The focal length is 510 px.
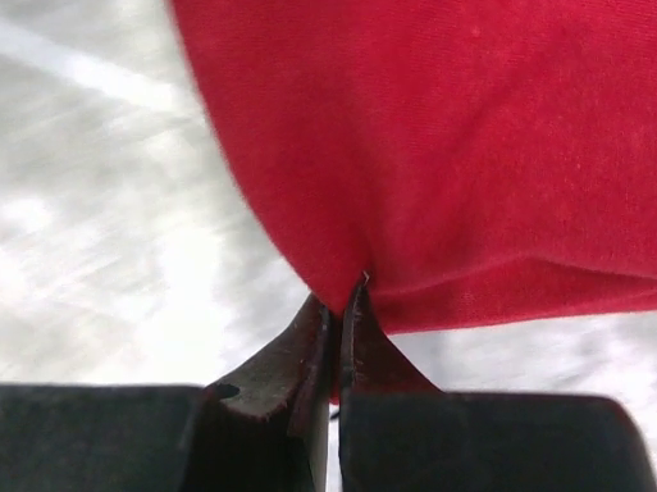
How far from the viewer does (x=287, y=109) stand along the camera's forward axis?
0.453 ft

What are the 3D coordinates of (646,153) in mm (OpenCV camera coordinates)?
(82, -24, 124)

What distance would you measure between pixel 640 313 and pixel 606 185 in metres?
0.049

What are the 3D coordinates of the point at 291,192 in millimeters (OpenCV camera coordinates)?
(-11, -15, 146)

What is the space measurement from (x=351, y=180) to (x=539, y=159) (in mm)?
51

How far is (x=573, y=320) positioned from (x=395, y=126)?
84 mm

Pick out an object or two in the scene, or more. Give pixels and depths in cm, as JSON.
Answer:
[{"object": "t-shirt", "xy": [475, 98], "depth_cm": 12.7}]

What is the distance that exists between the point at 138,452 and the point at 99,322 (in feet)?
0.543

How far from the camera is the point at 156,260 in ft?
0.552

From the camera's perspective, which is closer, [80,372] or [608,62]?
[608,62]

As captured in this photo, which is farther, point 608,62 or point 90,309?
point 90,309

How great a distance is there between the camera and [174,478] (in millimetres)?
31

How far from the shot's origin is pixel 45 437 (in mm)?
33

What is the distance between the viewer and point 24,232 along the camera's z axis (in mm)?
172

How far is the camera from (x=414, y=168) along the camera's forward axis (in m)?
0.136

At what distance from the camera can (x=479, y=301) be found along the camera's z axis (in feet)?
0.487

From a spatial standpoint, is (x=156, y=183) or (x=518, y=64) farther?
(x=156, y=183)

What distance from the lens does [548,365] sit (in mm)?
162
